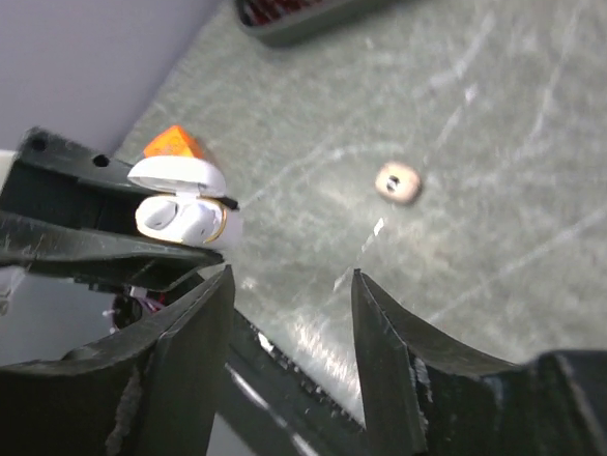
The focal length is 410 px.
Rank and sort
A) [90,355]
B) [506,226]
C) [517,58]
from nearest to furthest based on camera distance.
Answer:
[90,355] < [506,226] < [517,58]

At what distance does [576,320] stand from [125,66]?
78.1 cm

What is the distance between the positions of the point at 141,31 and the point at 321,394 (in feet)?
2.20

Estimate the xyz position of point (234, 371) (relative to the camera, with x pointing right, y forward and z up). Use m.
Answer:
(-0.093, 0.545, -0.193)

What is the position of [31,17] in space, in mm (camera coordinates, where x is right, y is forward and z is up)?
(-398, 592, 308)

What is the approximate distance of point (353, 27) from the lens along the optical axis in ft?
2.08

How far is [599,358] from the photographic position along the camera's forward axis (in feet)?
0.11

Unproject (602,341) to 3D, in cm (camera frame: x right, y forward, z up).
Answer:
(30.2, 40.5, -11.5)

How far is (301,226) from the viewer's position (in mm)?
571

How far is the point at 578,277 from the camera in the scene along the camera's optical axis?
429 mm

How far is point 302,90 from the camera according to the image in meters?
0.64

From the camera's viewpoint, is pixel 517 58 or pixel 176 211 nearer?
pixel 176 211

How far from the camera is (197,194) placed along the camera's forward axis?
0.656 ft

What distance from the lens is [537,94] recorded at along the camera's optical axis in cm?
49.9

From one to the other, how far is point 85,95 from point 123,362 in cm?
76.6

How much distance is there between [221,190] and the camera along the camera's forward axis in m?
0.20

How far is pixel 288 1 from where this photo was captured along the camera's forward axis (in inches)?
24.97

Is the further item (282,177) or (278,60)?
(278,60)

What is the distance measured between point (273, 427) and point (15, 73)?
2.087 feet

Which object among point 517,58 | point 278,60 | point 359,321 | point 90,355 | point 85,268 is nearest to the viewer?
point 90,355

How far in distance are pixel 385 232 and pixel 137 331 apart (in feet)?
1.50

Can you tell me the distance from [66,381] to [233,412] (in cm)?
53.2

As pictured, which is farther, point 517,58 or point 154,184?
point 517,58
